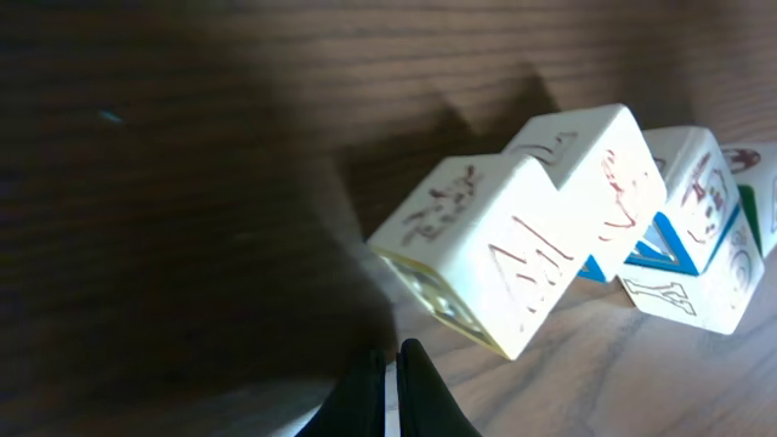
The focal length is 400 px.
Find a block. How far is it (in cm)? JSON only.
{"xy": [586, 145], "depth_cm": 8.7}
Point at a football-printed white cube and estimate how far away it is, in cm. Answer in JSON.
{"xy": [483, 240], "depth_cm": 7.3}
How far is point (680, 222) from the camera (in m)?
0.107
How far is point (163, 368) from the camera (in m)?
0.076
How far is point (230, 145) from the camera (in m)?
0.078
